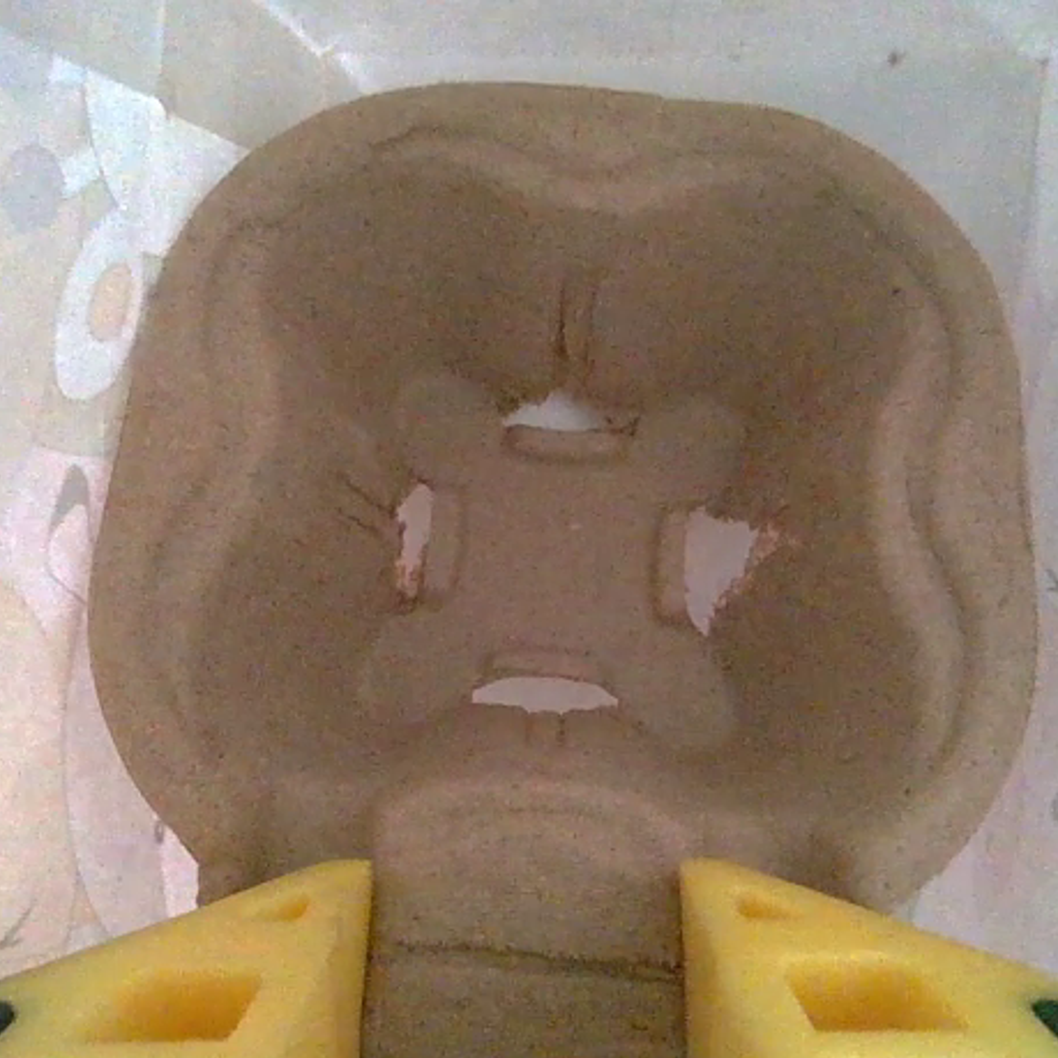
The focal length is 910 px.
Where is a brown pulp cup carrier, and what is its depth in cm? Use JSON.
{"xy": [434, 259], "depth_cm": 12.7}
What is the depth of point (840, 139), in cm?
11.4
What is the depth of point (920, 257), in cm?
11.1
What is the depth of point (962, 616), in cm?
10.0
